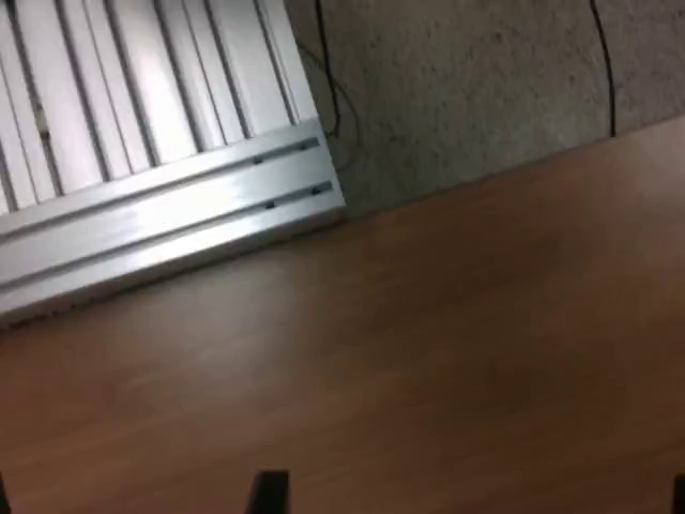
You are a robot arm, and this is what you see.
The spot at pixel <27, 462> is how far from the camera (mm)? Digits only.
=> 451
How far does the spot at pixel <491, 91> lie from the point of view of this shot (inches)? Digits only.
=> 47.2
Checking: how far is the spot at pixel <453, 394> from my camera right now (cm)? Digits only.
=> 44.8
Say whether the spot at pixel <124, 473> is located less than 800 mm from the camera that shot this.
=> Yep
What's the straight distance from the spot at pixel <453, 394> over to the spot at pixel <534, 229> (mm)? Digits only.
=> 127
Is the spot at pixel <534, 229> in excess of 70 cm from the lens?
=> Nope
